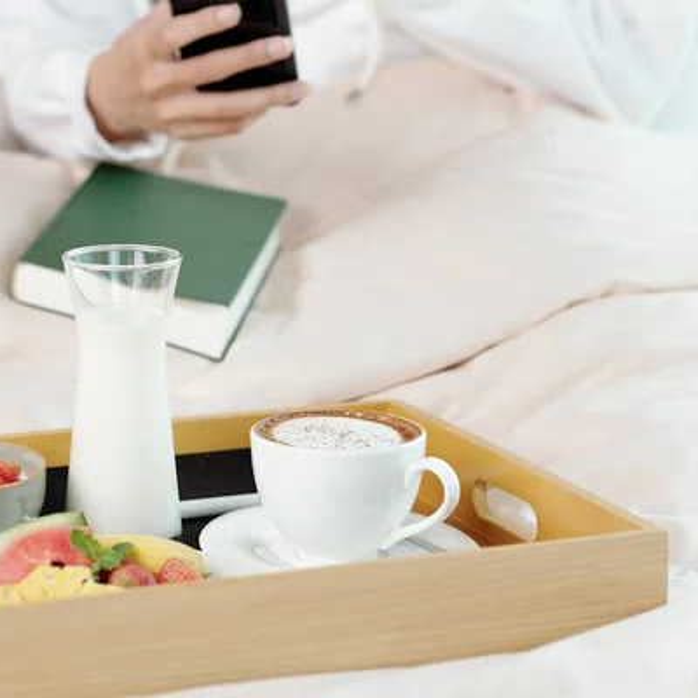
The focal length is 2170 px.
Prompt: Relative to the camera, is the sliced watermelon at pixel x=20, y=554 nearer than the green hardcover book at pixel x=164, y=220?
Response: yes

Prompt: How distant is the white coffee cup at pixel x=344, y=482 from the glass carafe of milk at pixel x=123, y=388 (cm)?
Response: approx. 14.8 cm

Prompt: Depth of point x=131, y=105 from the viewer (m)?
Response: approx. 1.873 m

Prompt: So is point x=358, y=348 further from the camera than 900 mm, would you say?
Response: yes

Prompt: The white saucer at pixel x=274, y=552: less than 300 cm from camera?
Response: yes

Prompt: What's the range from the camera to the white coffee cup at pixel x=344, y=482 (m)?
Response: approx. 1.127 m

